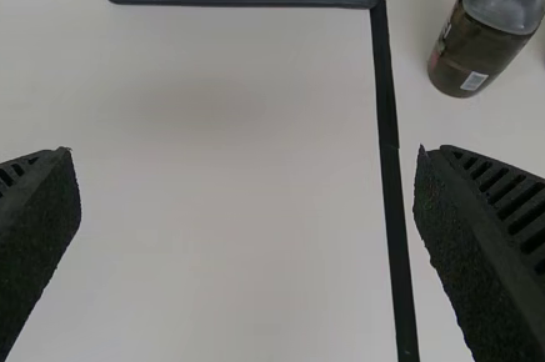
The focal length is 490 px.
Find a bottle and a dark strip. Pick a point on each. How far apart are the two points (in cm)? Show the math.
Bottle: at (499, 10), depth ≈ 38.3 cm
Dark strip: at (383, 60), depth ≈ 51.6 cm
Gap across the image ≈ 6.8 cm
Depth gap = 51.6 - 38.3 = 13.3 cm
Straight-line distance = √(gap across the image² + depth gap²) = √(6.8² + 13.3²) = 14.9 cm
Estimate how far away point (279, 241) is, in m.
0.432
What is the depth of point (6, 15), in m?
0.533
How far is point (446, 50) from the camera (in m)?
0.451
